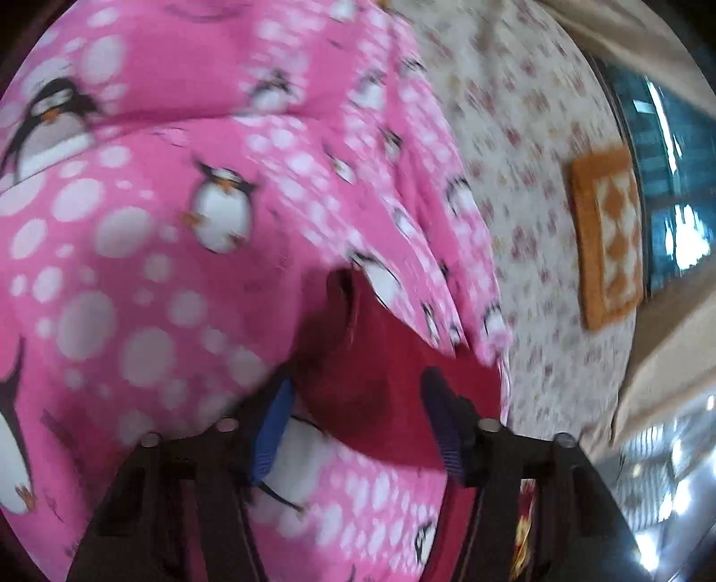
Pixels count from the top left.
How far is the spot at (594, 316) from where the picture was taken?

430 millimeters

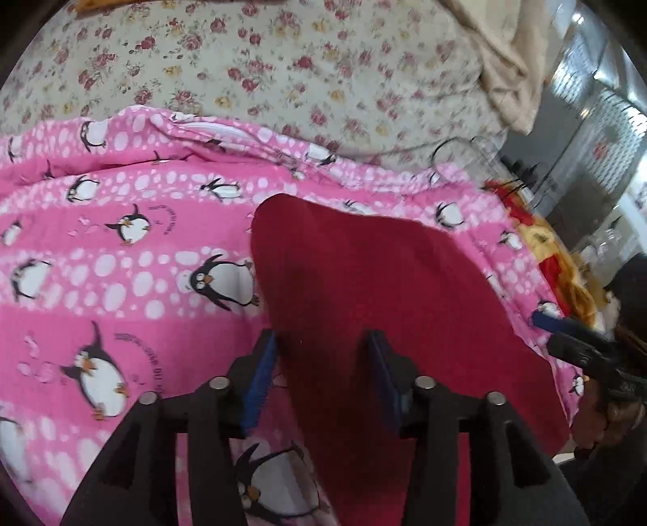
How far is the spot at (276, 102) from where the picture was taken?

284 millimeters

